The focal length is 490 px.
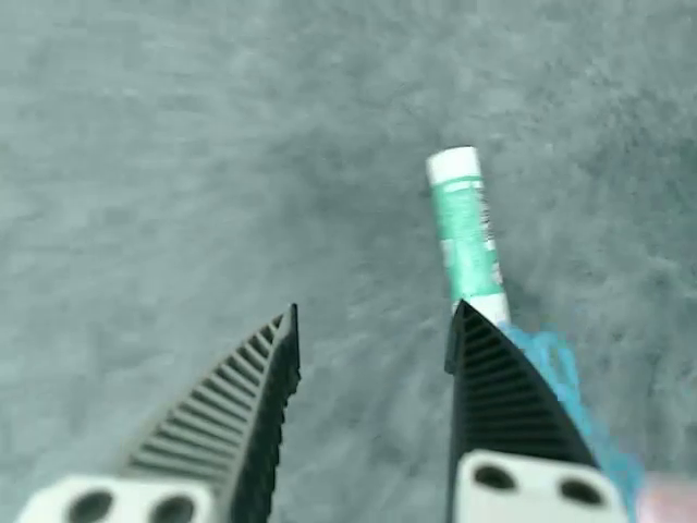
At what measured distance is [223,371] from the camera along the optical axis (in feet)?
0.34

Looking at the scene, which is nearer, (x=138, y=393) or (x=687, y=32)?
(x=138, y=393)

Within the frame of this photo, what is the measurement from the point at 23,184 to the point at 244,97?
9.5cm

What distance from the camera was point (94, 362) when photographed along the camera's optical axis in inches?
7.33

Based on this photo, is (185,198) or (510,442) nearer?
(510,442)

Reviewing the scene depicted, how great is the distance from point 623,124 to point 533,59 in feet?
0.16

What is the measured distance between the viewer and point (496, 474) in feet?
0.24

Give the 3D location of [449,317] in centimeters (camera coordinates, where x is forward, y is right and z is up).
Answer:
(19.6, 4.1, -2.1)

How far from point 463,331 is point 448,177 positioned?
0.301 feet

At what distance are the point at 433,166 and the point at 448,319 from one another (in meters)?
0.06

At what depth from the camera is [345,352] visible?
0.19 meters

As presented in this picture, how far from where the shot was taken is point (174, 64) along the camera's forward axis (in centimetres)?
20.9

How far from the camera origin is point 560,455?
7.8 centimetres

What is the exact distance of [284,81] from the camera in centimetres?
21.0

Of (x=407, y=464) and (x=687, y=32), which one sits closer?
(x=407, y=464)

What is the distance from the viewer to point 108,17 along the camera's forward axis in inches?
8.35

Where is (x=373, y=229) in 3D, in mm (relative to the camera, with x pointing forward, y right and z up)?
(201, 11, 14)

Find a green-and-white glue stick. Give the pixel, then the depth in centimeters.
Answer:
[467,233], 18.7 centimeters
